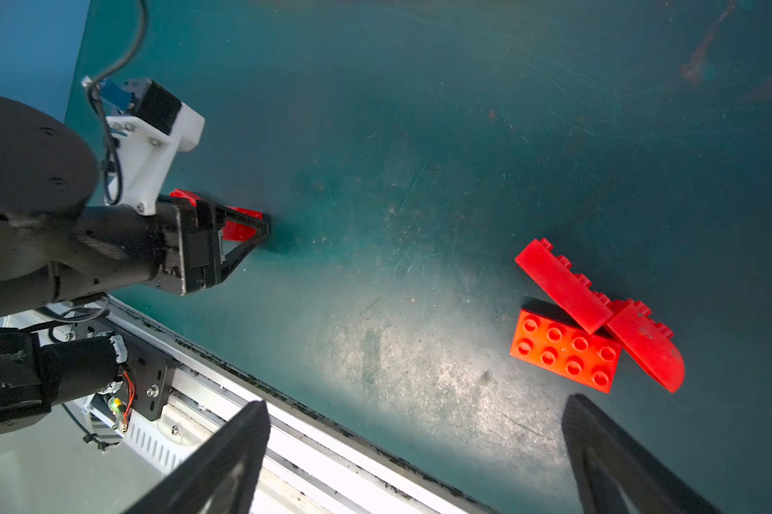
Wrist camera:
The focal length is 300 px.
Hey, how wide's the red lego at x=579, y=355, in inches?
~1.3 inches
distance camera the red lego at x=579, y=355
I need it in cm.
~20.1 centimeters
